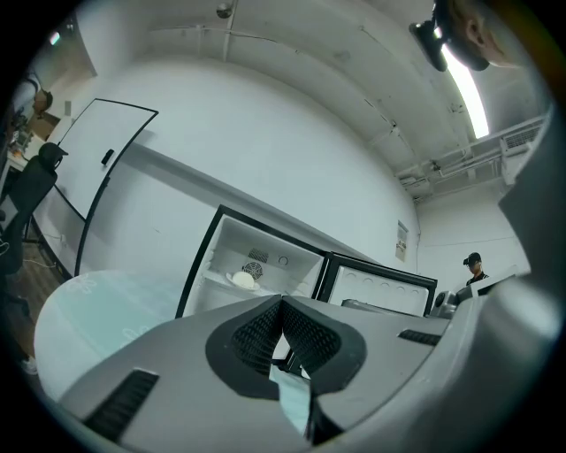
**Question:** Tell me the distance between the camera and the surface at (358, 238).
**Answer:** 1.231 metres.

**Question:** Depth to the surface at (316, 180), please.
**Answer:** 1.116 metres.

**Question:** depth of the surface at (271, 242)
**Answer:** 0.533 metres.

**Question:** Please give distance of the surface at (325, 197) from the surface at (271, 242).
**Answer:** 0.799 metres.

